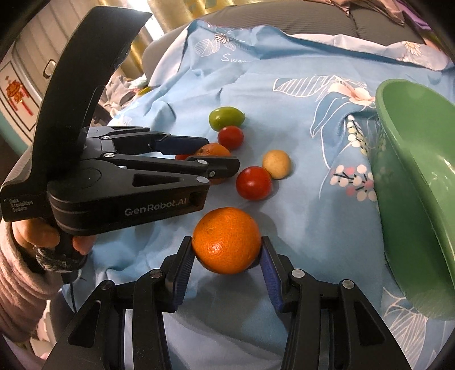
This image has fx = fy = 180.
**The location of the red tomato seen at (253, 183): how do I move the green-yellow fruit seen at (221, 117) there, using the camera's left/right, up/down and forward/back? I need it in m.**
right by 0.026 / down by 0.084 / back by 0.063

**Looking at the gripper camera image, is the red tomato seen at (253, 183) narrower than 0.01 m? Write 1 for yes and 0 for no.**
0

